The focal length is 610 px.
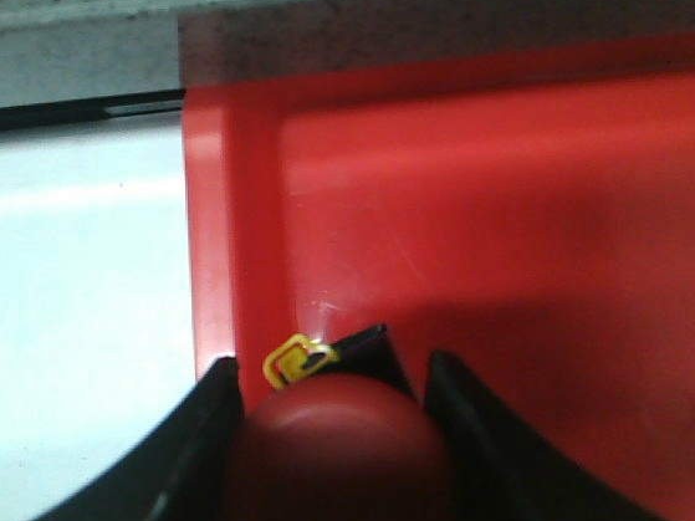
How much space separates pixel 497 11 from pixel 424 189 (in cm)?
8.1

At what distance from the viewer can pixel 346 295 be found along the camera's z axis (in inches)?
8.02

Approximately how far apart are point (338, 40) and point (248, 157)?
63 millimetres

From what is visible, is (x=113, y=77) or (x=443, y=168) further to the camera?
(x=443, y=168)

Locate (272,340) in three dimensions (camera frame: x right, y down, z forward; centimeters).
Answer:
(-2.3, 2.5, 19.2)

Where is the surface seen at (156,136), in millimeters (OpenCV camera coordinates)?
(-67, -44, 213)

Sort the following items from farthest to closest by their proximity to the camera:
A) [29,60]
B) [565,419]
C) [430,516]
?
[565,419] → [29,60] → [430,516]

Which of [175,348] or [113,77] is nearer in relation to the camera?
[113,77]

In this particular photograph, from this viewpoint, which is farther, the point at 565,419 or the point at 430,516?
the point at 565,419

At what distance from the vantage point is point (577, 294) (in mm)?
200

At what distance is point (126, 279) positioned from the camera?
209 mm

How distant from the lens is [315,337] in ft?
0.666

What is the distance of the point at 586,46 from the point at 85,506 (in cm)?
16.8

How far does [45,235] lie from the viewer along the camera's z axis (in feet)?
0.695

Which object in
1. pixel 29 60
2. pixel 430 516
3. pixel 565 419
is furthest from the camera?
pixel 565 419

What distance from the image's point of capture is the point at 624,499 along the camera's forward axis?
7.2 centimetres

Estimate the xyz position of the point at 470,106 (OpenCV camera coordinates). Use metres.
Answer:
(0.041, -0.052, 0.205)

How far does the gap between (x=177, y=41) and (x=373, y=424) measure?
0.301 ft

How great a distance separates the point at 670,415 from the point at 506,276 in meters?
0.065

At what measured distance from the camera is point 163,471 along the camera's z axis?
76 mm

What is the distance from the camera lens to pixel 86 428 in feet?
0.675

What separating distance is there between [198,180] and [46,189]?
7.0 centimetres

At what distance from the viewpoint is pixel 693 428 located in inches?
7.67
